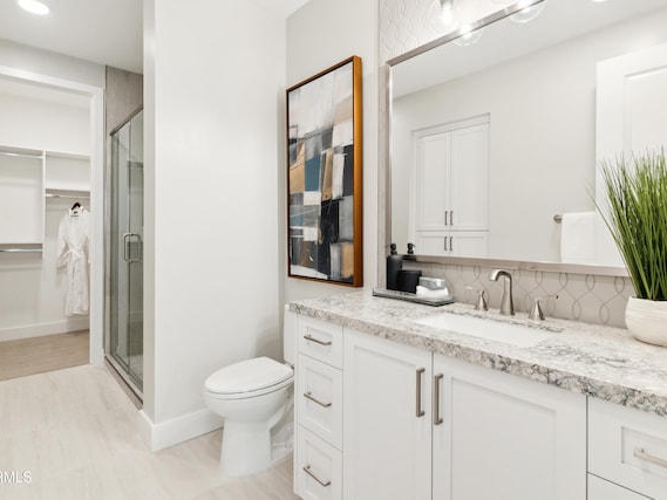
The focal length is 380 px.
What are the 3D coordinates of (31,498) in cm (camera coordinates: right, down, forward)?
(-135, 111, 164)

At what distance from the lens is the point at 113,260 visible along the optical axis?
3199mm

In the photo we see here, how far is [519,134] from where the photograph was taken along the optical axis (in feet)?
4.83

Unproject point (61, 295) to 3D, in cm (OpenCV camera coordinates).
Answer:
(-314, 53, 427)

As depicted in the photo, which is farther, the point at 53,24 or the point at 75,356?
the point at 75,356

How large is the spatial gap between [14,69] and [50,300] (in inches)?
98.0

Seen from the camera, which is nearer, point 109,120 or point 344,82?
point 344,82

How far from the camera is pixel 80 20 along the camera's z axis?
2.61m

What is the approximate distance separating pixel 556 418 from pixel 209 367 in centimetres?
191

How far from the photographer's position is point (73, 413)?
2418 mm

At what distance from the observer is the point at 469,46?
1.60m

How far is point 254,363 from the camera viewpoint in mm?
2105

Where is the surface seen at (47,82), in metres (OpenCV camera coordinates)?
(-2.34, -1.37, 3.02)

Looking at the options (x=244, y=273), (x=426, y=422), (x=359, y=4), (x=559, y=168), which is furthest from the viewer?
(x=244, y=273)

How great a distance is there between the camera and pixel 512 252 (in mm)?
1510

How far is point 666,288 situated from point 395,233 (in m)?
1.06

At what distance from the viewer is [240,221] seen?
2.41 metres

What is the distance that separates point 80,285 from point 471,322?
4226 mm

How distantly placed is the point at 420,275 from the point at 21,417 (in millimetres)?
2642

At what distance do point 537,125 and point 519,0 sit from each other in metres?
0.48

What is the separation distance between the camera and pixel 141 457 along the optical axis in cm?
198

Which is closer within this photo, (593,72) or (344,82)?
(593,72)

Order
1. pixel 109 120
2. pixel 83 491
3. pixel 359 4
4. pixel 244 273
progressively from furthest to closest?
pixel 109 120, pixel 244 273, pixel 359 4, pixel 83 491
